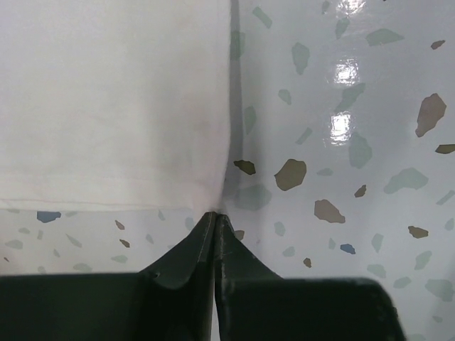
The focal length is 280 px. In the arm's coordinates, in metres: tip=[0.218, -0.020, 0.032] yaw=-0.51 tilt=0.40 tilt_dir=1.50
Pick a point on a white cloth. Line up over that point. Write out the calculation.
White cloth: pixel (114, 85)
Going straight down, the gripper lands at: (225, 194)
Offset right in the image ≈ -0.060 m
Offset up in the image ≈ 0.063 m
Image right, in the arm's axes = (cos(yaw), sin(yaw)) = (cos(-0.51), sin(-0.51)) = (0.873, -0.488)
Image up, in the arm's axes = (-sin(yaw), cos(yaw)) = (0.488, 0.873)
Move = offset right * image right + offset up * image up = -0.060 * (0.873, -0.488) + 0.063 * (0.488, 0.873) = (-0.022, 0.084) m
New position = tip + move = (0.218, -0.020) + (-0.022, 0.084) = (0.196, 0.064) m
Distance to move = sqrt((-0.022)^2 + 0.084^2) = 0.087 m
Lined up before the move (within 0.02 m)? 0.087 >= 0.02, so no
